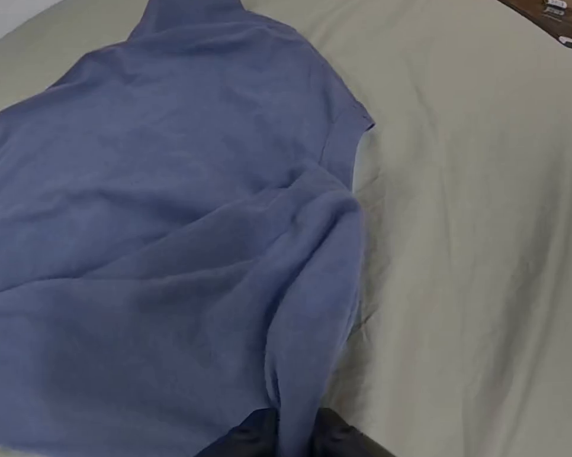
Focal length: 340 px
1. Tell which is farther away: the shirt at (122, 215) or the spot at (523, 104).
the spot at (523, 104)
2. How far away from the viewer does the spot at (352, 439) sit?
75 mm
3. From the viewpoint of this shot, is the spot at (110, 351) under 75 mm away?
no
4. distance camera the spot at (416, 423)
125 mm
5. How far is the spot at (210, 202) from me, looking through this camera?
191 mm
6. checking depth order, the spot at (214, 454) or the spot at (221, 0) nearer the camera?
the spot at (214, 454)
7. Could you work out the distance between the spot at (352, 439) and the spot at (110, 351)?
136 mm
